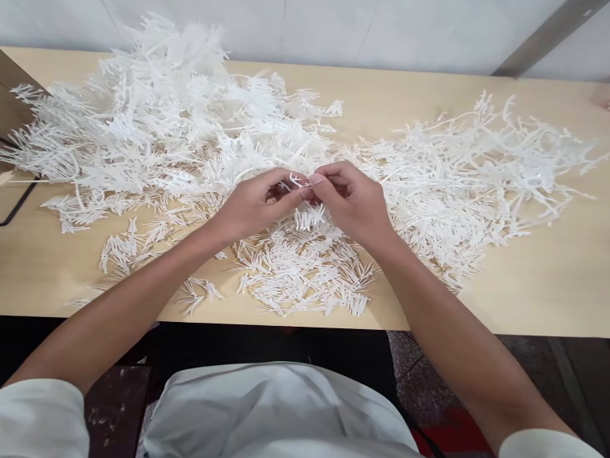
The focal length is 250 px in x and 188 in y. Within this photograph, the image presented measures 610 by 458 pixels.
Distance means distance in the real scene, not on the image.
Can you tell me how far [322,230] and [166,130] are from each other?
0.24 metres

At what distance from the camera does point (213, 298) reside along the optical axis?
29.7cm

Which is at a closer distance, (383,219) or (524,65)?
(383,219)

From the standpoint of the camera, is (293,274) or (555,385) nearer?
(293,274)

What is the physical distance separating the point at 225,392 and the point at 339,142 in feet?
1.65

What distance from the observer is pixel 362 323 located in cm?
32.0

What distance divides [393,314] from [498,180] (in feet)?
0.93

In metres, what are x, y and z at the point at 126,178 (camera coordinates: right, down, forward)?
(-0.229, -0.086, 0.294)

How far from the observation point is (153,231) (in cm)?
31.1

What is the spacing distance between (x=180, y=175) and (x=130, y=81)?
0.14 meters

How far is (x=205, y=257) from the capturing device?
26.2 centimetres

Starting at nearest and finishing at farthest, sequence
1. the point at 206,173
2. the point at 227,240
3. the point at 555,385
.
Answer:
the point at 227,240 → the point at 206,173 → the point at 555,385

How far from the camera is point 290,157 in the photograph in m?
0.29

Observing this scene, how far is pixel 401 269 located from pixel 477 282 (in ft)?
0.51

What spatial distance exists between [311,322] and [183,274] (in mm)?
166

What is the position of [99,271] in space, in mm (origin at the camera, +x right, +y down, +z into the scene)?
(-256, 71, 287)

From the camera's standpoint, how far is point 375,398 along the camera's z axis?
16.27 inches

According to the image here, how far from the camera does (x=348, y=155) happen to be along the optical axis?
1.313 feet

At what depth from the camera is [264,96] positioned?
1.036 feet

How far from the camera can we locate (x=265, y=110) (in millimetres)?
310

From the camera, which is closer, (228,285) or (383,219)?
(383,219)

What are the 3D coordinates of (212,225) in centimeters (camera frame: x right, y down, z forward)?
(-9.7, -0.4, 25.3)

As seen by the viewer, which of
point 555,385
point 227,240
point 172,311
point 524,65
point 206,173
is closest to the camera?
point 227,240
